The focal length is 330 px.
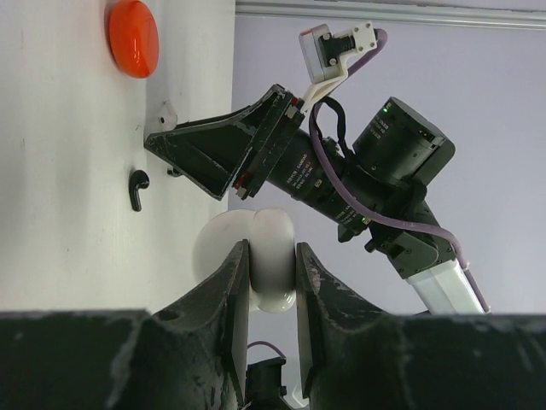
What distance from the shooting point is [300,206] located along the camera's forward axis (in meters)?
0.835

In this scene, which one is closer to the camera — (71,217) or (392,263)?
(71,217)

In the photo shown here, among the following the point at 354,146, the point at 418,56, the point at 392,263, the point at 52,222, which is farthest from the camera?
the point at 418,56

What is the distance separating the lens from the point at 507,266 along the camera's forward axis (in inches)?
33.16

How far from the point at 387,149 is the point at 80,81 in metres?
0.216

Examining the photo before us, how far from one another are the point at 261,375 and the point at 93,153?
466 mm

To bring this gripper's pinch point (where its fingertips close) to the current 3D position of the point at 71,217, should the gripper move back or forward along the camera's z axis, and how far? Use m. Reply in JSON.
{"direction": "forward", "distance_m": 0.032}

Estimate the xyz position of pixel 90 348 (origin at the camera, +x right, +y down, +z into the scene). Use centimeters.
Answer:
(-1.8, 1.4, 3.2)

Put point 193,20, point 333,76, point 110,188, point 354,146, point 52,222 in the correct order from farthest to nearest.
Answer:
point 193,20 → point 354,146 → point 333,76 → point 110,188 → point 52,222

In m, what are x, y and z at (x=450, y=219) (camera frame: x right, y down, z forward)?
(0.433, 0.039, 0.834)

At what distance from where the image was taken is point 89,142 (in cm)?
19.4

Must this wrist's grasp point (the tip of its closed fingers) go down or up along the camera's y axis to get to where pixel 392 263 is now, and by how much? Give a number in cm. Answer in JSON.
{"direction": "down", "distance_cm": 3.7}

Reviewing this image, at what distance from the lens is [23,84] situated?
0.468ft

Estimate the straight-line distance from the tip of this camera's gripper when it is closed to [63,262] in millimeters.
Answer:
116

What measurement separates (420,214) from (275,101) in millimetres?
167

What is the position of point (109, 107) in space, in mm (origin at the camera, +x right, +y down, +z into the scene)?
(-110, -63, 216)

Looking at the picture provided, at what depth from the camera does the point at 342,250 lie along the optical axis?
2.776 feet

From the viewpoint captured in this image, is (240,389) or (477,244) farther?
(477,244)

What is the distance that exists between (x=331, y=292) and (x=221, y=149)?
0.659 feet

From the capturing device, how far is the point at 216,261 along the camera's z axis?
0.148 m

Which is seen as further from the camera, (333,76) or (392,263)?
(392,263)

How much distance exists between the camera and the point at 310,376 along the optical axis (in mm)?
98

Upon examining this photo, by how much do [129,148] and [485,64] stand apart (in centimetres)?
88.0

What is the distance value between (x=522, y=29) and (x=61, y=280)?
104.1 cm

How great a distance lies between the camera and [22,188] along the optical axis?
145 mm

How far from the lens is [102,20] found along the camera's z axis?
20.3 centimetres

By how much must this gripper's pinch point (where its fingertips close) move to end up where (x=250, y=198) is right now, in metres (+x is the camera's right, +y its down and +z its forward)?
(-0.067, -0.033, 0.686)
